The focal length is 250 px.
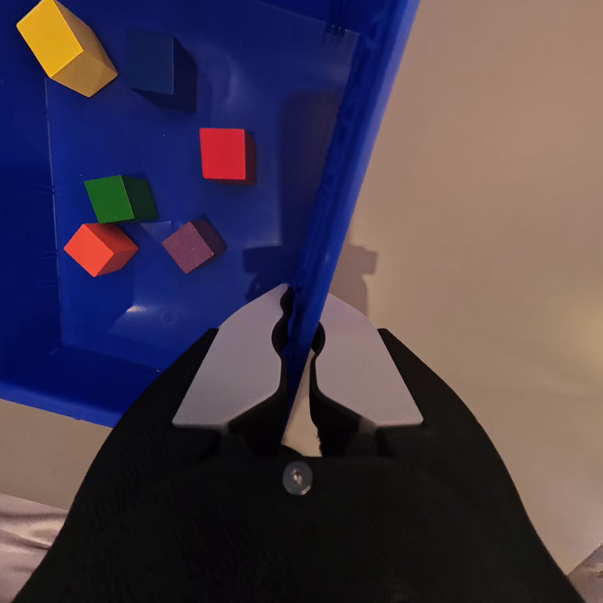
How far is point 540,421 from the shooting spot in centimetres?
21.6

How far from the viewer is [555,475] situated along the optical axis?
0.23 metres

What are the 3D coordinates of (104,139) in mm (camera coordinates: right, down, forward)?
(-130, -107, 166)

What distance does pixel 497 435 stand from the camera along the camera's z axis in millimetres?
224

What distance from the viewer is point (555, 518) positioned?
251mm

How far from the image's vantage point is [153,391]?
0.07 meters

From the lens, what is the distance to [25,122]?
0.15m

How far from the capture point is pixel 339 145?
0.11m

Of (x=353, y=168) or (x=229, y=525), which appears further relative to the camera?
(x=353, y=168)

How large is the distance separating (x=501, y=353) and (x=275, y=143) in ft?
0.74

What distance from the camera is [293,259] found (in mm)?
181

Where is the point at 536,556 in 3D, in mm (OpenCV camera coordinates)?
(40, 44, 43)

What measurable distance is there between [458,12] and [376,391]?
203mm

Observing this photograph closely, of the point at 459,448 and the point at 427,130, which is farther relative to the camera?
the point at 427,130

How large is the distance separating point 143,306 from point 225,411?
0.17 meters

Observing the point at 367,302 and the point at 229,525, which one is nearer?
the point at 229,525

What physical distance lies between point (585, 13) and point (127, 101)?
0.856ft
